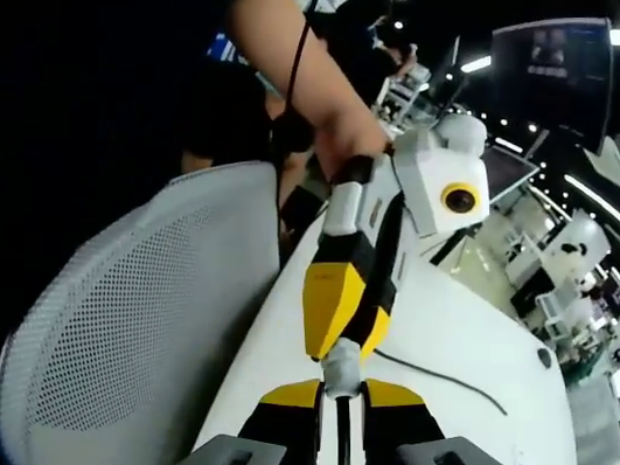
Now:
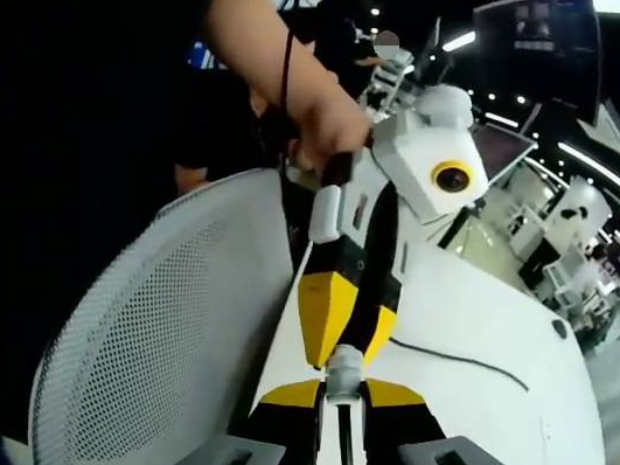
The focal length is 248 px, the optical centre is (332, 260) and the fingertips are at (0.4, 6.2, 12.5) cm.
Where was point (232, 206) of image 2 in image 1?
[227, 194]
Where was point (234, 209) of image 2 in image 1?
[229, 197]
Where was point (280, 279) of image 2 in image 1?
[265, 274]
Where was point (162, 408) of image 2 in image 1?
[127, 386]
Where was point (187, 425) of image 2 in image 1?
[152, 409]
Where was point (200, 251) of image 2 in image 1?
[189, 233]
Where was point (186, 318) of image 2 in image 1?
[165, 297]
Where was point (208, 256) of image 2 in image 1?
[197, 238]
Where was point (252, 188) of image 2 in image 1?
[249, 179]
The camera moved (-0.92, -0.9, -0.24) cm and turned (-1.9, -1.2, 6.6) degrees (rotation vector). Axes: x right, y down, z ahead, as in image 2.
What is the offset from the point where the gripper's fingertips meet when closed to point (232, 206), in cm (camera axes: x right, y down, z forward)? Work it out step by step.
Same point in image 1: (227, 194)
Lens distortion: small
Corrected for the turn = (227, 194) rotated by (1.9, 1.2, -6.6) degrees = (225, 198)
Parallax in y = 198 - 206 = -8 px, too small to triangulate
Depth by eye ≈ 23.1 cm
Right of the camera ≈ -10.1 cm
Down from the camera ≈ -5.5 cm
Offset = (right, down, depth) - fingertips = (-10.1, -5.5, 23.1) - (0.4, 6.2, 12.5) = (-10.5, -11.7, 10.6) cm
Between the fingers? no
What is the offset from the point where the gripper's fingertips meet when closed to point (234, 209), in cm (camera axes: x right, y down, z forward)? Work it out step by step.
Same point in image 1: (229, 197)
Lens distortion: small
Corrected for the turn = (229, 197) rotated by (1.9, 1.2, -6.6) degrees = (227, 201)
Parallax in y = 201 - 209 = -8 px, too small to triangulate
Depth by eye ≈ 23.4 cm
Right of the camera ≈ -10.0 cm
Down from the camera ≈ -5.2 cm
Offset = (right, down, depth) - fingertips = (-10.0, -5.2, 23.4) - (0.4, 6.2, 12.5) = (-10.4, -11.4, 10.9) cm
Between the fingers? no
